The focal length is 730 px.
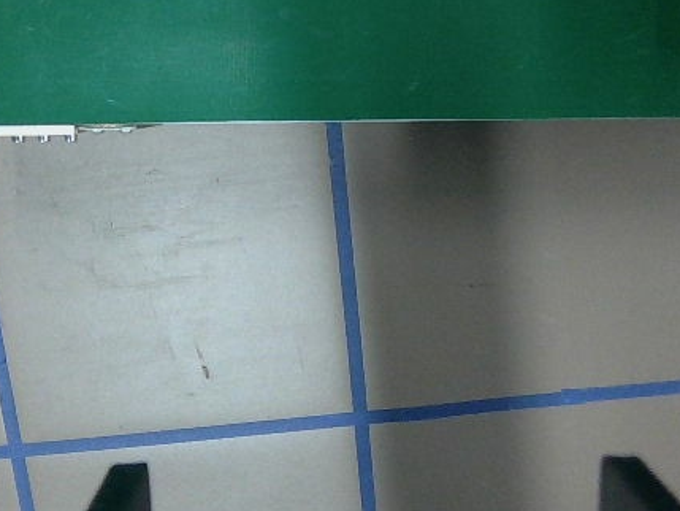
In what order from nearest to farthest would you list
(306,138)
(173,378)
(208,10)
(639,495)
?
(639,495) → (208,10) → (306,138) → (173,378)

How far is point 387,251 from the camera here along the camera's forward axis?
49.0 cm

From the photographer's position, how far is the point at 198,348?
501mm

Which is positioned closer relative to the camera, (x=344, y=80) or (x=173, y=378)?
(x=344, y=80)

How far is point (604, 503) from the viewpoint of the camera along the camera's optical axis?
0.149m

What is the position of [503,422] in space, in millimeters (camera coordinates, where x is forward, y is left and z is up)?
(521, -113, -115)

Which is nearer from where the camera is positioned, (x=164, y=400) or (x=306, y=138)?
(x=306, y=138)

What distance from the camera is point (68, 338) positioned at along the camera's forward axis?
1.627 feet

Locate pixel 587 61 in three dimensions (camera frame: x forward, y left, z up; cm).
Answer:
(39.6, -13.4, 10.5)

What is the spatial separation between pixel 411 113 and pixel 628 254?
0.652 ft

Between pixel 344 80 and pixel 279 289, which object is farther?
pixel 279 289

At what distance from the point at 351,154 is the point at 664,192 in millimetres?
208

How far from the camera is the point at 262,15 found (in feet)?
1.256

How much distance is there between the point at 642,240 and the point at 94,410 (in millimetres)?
389

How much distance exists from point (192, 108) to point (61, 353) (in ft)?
0.694

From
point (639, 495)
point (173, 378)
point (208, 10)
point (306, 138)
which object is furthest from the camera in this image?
point (173, 378)

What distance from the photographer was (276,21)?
1.259 feet

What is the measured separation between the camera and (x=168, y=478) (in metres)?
0.522

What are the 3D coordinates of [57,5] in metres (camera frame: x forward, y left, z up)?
(0.378, 0.150, 0.133)

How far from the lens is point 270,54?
0.387 meters

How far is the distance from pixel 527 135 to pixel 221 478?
1.031 feet

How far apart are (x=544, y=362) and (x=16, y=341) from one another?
0.360m

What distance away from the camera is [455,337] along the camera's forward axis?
1.659ft
